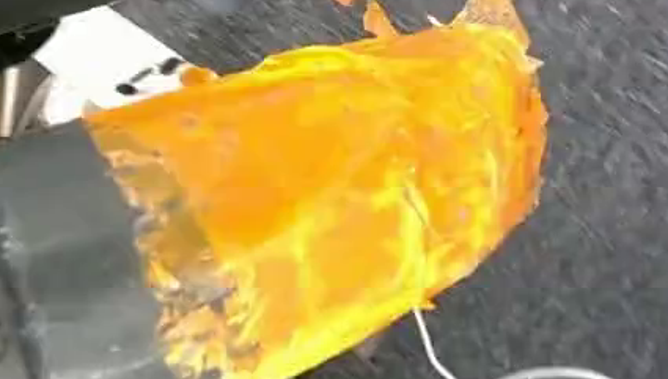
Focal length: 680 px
Compute the depth of the surface at <580, 87> in camera coordinates. No need to be exact. Tell me briefly.
24 inches, roughly.

Tell me which of the surface at <234, 55> and the surface at <609, 257> sits nearer to the lens. Answer in a sentence.
The surface at <609, 257> is the nearer one.

distance camera the surface at <635, 378>
No need to be exact. Tell me briefly.
Roughly 27 inches.

Please compare the surface at <524, 327> and the surface at <568, 69> and say which is nearer to the camera. Answer in a sentence.
The closer one is the surface at <568, 69>.

